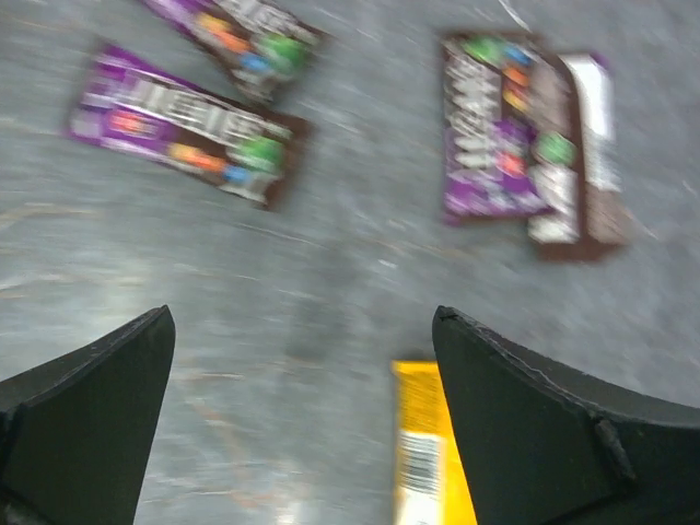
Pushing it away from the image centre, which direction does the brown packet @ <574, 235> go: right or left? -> right
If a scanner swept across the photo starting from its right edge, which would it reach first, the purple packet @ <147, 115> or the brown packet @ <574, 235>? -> the brown packet
